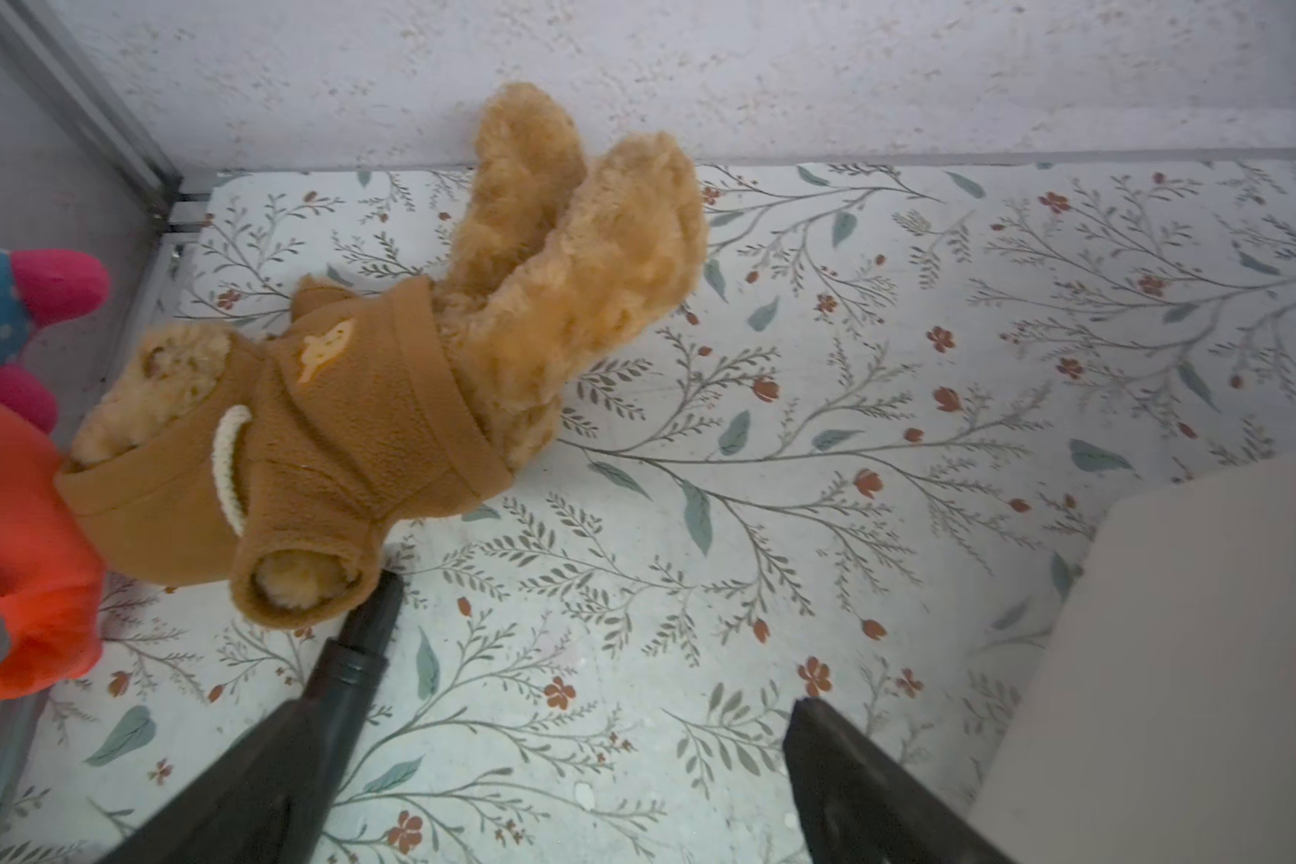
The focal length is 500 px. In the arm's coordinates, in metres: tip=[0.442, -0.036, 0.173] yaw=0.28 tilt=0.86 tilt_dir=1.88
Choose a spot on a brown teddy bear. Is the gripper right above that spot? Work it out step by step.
Brown teddy bear: at (350, 401)
Going straight down, the gripper lands at: (589, 685)
Gap right in the image ≈ -0.094 m
Gap up in the image ≈ 0.102 m
Image right, in the arm's axes = (cos(yaw), sin(yaw)) = (cos(0.28), sin(0.28)) = (0.961, 0.276)
Image up, in the arm's axes = (-sin(yaw), cos(yaw)) = (-0.276, 0.961)
Move = gap right × image right + gap up × image up = -0.094 × (0.961, 0.276) + 0.102 × (-0.276, 0.961) = (-0.118, 0.072) m
New position = tip + move = (0.442, -0.036) + (-0.118, 0.072) = (0.324, 0.036) m
Distance to move = √((-0.118)² + 0.072²) = 0.138 m
Lined up (within 0.02 m)? 0.138 ≥ 0.02, so no
